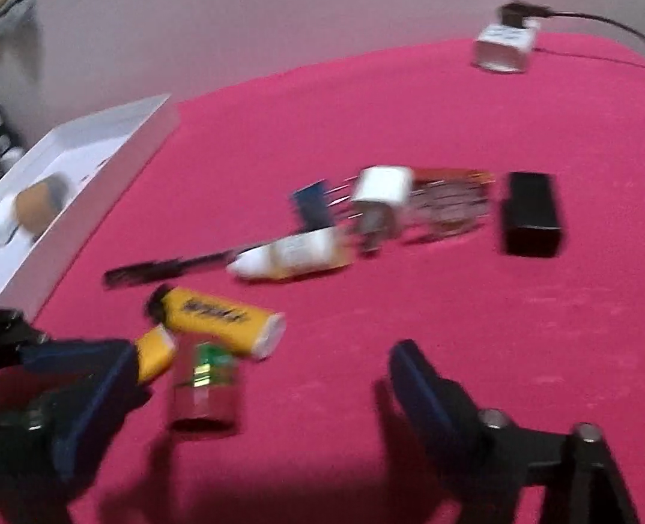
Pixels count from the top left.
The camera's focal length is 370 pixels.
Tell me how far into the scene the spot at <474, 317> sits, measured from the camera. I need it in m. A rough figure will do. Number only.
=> 0.16
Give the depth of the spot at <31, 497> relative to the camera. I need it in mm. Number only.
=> 46
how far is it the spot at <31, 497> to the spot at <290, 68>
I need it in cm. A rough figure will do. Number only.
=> 47
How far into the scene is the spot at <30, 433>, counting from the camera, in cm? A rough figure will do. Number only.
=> 6
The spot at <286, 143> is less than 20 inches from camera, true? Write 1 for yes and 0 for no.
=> 1
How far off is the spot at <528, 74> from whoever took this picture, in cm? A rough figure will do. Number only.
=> 29
